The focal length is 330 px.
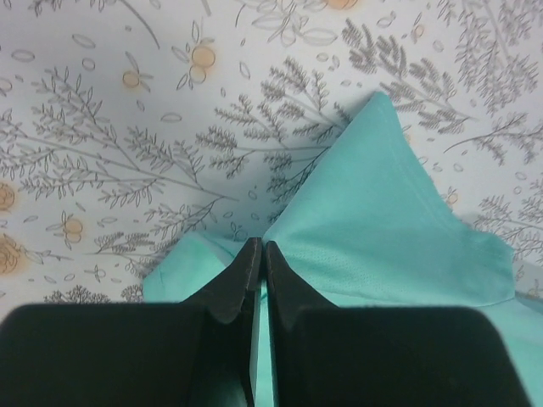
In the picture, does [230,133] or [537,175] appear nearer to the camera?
[230,133]

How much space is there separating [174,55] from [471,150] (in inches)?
8.15

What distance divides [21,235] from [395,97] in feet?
0.82

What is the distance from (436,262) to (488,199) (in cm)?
6.4

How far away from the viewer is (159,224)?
0.706 ft

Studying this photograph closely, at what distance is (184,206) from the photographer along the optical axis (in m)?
0.21

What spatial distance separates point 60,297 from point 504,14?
338 mm

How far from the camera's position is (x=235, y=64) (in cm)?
19.0

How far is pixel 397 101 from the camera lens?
21.2cm

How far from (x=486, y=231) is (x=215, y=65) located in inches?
9.35

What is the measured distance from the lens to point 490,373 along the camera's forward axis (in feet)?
0.10

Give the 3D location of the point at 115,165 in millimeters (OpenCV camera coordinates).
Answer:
(-89, -25, 199)

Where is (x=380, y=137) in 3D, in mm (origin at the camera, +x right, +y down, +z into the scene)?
(73, -43, 208)

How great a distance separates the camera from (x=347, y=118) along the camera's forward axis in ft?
0.69

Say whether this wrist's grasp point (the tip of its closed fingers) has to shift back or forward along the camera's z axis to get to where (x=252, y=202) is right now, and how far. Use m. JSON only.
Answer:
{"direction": "forward", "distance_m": 0.071}

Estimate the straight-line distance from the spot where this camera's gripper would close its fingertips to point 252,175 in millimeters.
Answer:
75

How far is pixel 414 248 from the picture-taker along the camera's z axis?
0.775ft

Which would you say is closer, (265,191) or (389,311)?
(389,311)

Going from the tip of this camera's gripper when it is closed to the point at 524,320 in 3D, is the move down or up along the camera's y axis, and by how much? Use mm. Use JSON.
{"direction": "down", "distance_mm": 78}

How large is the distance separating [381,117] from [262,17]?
9.1cm

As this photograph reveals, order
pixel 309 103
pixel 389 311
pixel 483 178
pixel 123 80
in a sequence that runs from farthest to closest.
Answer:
pixel 483 178 > pixel 309 103 > pixel 123 80 > pixel 389 311

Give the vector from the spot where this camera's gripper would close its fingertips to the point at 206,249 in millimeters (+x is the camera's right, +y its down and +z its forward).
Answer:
(-34, 9, 56)

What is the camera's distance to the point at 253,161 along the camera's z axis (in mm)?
211

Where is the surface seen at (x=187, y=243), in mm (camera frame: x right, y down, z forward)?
(-49, 24, 213)

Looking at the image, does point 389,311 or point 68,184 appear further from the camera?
point 68,184

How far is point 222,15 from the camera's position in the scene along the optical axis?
0.591 feet

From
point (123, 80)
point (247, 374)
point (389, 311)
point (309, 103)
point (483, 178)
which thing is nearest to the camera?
point (389, 311)
